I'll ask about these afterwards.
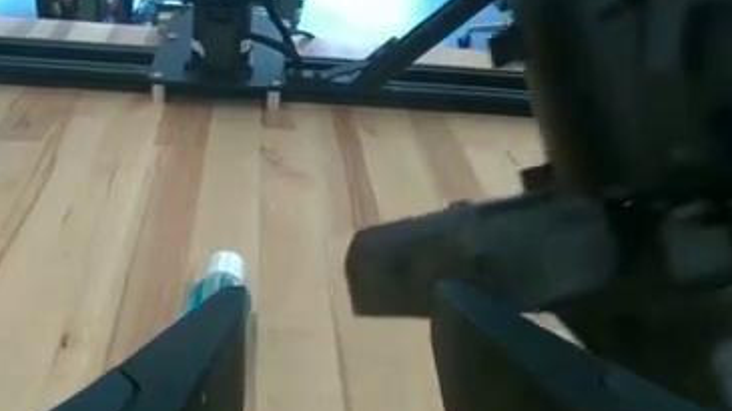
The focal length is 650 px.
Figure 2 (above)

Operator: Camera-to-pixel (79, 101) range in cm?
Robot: 55.7
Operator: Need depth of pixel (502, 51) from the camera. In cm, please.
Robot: 19.7
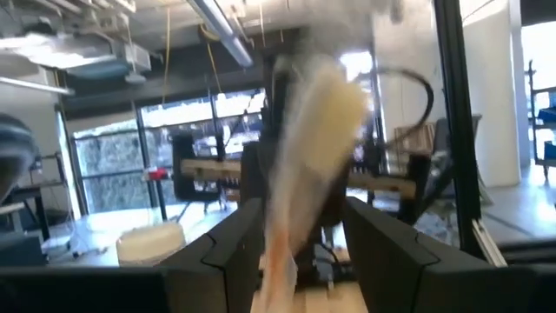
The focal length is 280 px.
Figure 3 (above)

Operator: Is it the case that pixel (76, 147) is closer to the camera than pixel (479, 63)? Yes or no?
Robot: No
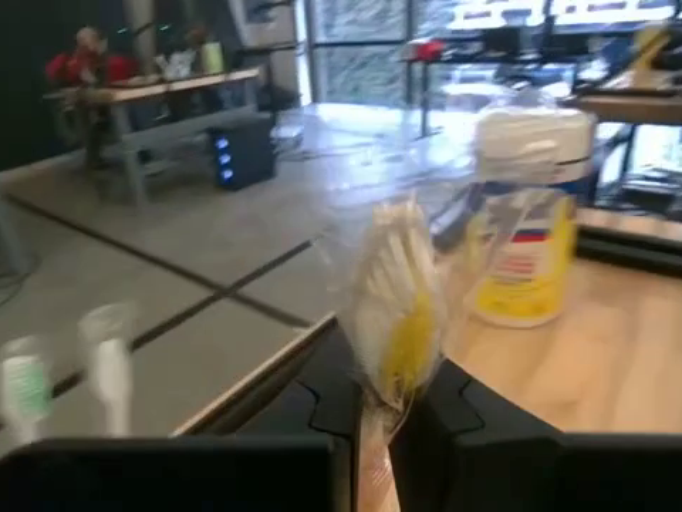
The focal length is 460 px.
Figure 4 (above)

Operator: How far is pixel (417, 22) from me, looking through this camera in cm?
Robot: 467.6
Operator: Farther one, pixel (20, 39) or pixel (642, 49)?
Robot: pixel (20, 39)
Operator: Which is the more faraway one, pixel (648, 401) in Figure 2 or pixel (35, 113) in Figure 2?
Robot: pixel (35, 113) in Figure 2
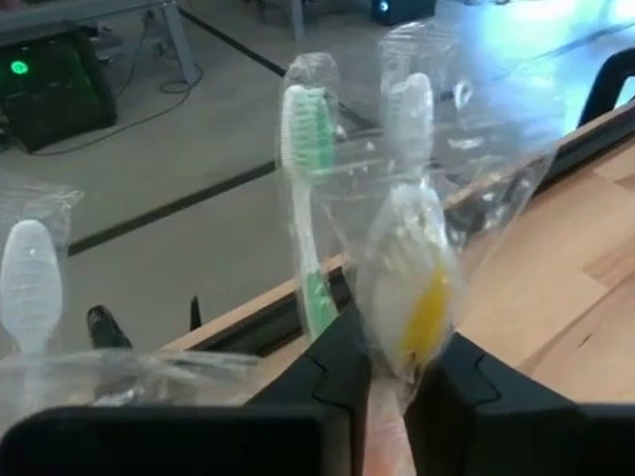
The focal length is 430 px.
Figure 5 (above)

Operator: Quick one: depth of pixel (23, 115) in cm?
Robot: 236.4
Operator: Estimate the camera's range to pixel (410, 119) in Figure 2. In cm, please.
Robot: 62.1
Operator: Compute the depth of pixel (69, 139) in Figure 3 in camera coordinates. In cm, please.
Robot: 481.3
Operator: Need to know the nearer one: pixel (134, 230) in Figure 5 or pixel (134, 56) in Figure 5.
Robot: pixel (134, 230) in Figure 5
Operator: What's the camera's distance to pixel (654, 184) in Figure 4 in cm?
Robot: 232.3
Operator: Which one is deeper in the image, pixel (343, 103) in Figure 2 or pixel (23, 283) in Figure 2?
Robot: pixel (343, 103) in Figure 2
